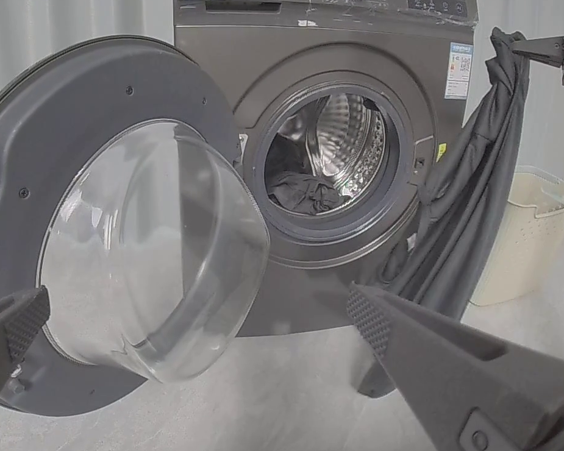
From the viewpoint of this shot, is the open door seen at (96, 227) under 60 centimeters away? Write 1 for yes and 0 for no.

1

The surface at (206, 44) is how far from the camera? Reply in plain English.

Estimated at 42.8 centimeters.

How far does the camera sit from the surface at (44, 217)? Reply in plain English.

It's 20.0 centimeters away.

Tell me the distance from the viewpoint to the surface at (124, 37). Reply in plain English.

Somewhere near 22.8 centimeters.

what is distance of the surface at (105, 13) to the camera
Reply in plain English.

Depth: 64.7 centimeters.

